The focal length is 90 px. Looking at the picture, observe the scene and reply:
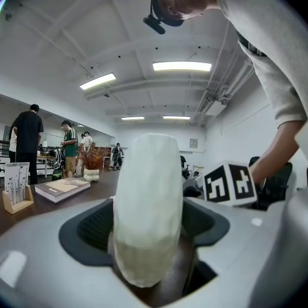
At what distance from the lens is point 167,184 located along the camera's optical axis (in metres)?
0.064

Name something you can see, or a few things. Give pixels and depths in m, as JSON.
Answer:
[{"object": "vase", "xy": [147, 210], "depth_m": 0.061}]

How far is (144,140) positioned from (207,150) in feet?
17.817

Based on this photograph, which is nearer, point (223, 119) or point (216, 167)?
point (216, 167)

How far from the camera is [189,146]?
16.790 ft

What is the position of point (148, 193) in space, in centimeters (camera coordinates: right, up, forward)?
(-0.3, -2.9, 6.3)

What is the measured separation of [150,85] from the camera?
2645 mm

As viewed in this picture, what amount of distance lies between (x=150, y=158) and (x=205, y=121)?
578.6 centimetres

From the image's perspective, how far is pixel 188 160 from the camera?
202.26 inches

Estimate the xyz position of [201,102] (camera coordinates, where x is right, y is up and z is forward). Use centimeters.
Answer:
(183.8, 195.5, 304.8)

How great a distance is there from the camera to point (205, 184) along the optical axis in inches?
5.86

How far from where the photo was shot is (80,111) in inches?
114.98

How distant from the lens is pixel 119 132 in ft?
18.170

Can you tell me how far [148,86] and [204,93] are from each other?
1.806 meters

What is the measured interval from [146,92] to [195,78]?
5.958 ft

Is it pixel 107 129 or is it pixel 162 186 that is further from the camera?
pixel 107 129

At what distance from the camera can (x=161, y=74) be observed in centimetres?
233.5

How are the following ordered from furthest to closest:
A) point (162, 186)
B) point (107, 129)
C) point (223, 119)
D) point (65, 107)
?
point (107, 129) > point (223, 119) > point (65, 107) > point (162, 186)
